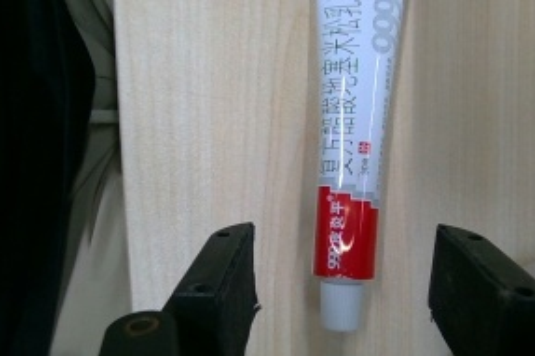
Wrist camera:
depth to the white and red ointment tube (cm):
13.4
